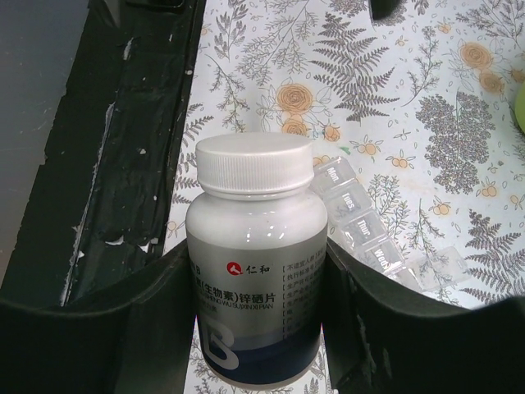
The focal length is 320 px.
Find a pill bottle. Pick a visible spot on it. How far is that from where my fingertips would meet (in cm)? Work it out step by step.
Where the fingertips would meet: at (259, 242), depth ~ 14.9 cm
Pill bottle: at (258, 278), depth ~ 9.8 cm
Ahead = object depth - fingertip depth = 9.8 - 14.9 = -5.1 cm
Right of the fingertips ~ 0.0 cm
Down from the fingertips ~ 0.5 cm
Total distance = sqrt(ahead**2 + right**2 + down**2) = sqrt((-5.1)**2 + 0.0**2 + 0.5**2) = 5.1 cm
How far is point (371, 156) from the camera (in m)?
0.34
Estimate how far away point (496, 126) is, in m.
0.36
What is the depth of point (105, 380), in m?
0.06
